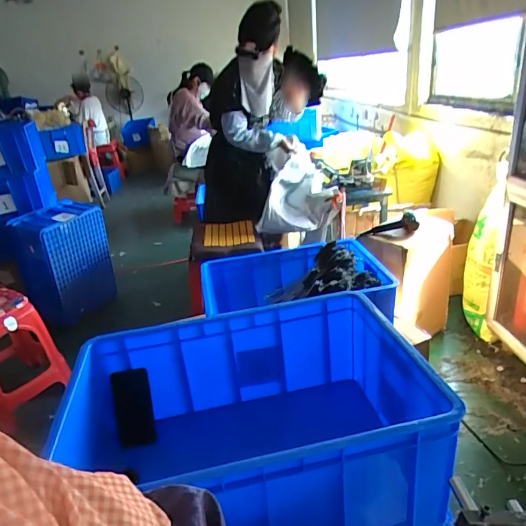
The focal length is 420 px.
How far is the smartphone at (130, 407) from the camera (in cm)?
92.0
